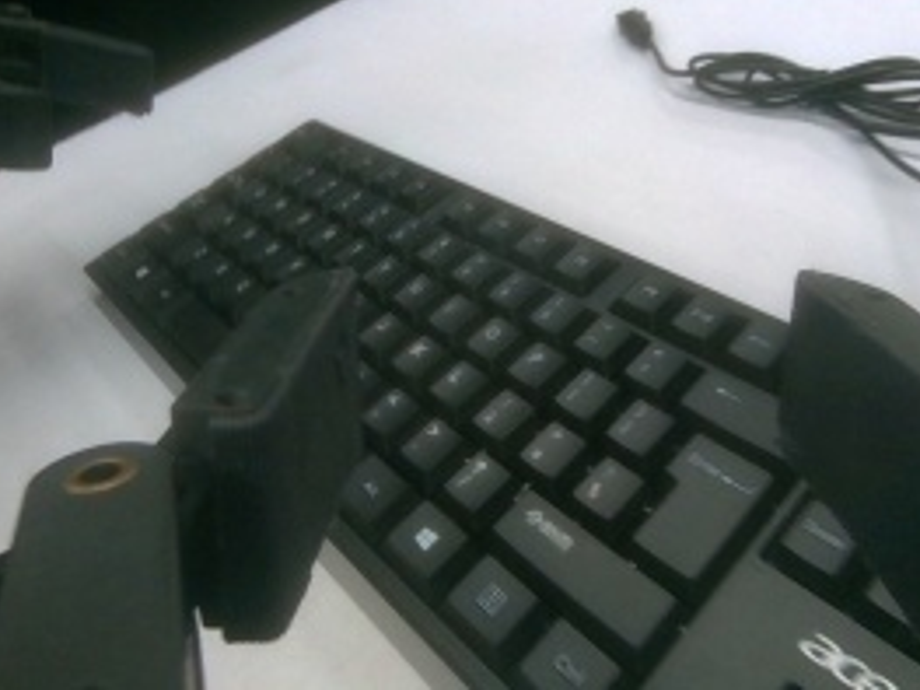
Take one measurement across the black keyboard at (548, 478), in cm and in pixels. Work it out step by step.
Real span: about 12.3 cm
Opposite edges: (402, 615), (735, 305)
Span in pixels = sqrt((735 - 402)^2 + (615 - 305)^2) = 455 px
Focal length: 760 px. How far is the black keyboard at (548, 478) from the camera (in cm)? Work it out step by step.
Distance = focal length * real span / span in pixels = 760 * 12.3 / 455 = 20.5 cm
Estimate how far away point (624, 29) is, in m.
0.419
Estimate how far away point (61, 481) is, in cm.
6.4
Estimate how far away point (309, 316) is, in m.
0.086
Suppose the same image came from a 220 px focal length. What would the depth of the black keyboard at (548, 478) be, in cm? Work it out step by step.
Distance = focal length * real span / span in pixels = 220 * 12.3 / 455 = 5.9 cm
